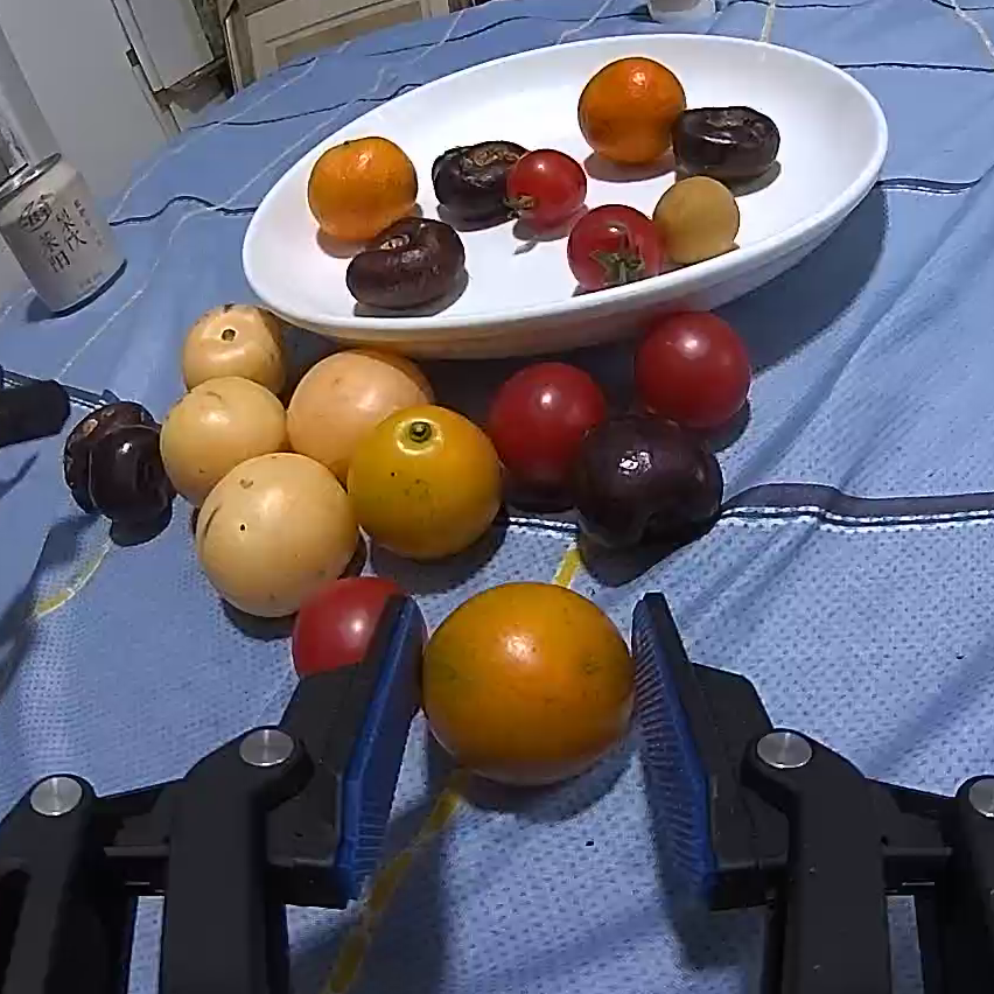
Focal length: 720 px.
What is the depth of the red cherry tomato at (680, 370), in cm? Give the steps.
Physical size ≈ 2.9 cm
Opposite edges: (635, 370), (749, 370)
Size in pixels = 749 − 635 = 114 px
Depth = focal length × physical size / size in pixels = 720 × 2.9 / 114 = 18.3 cm
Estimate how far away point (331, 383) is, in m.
0.193
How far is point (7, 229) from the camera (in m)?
0.340
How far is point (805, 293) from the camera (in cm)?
21.4
